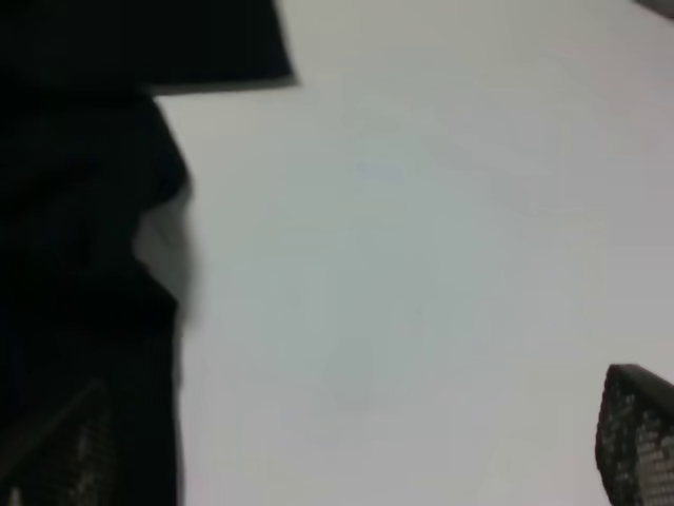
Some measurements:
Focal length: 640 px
Tell me if point x=199, y=428 is farther away than point x=397, y=226. Write 1 for yes and 0 for no.

0

Please determine whether point x=130, y=42 is closer to the camera than point x=433, y=67. Write 1 for yes and 0 for no.

1

How far is point x=130, y=42 located from point x=433, y=67? Report lengths in inches. No need to be exact.

8 inches

